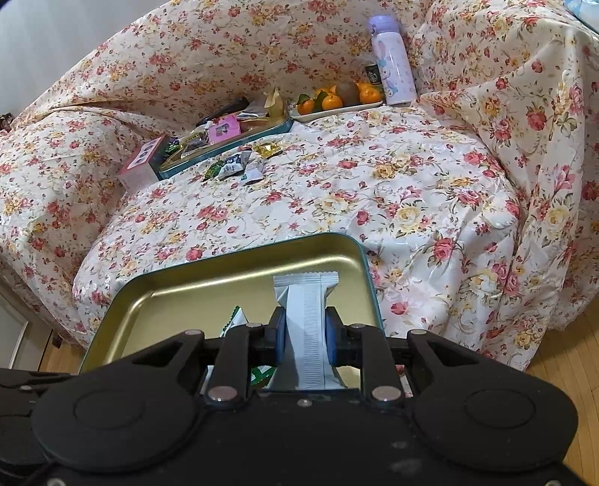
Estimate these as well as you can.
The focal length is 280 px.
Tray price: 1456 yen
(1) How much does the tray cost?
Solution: The tray costs 1456 yen.
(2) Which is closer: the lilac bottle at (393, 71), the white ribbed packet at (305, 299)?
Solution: the white ribbed packet
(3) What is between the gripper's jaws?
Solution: A white ribbed packet
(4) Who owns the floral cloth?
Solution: Can't tell from the photo
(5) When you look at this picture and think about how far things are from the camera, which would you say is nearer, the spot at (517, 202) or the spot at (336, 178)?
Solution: Pretty sure it's the spot at (517, 202).
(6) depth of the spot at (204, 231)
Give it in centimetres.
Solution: That's 35cm.
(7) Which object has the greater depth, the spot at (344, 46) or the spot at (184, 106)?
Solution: I think the spot at (184, 106).
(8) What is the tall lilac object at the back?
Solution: Bottle
